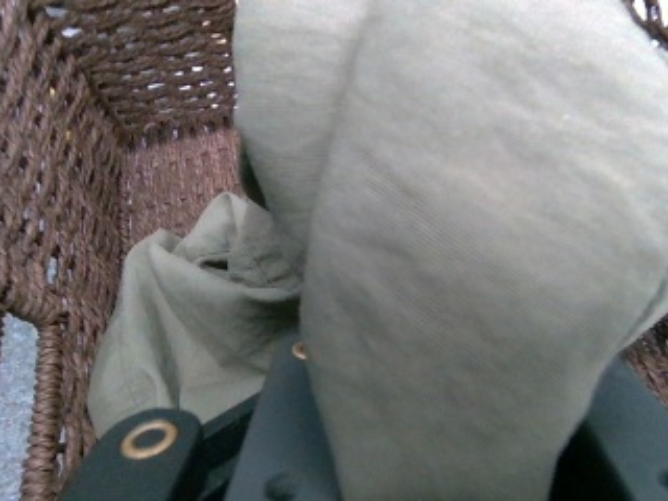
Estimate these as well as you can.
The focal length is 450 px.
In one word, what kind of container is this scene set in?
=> Basket
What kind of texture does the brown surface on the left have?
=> A rough, rope-like weave
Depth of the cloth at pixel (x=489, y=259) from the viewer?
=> 2.0 in
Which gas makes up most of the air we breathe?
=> Nitrogen
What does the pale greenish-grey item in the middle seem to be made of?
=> It seems to be made of a soft woven fabric.
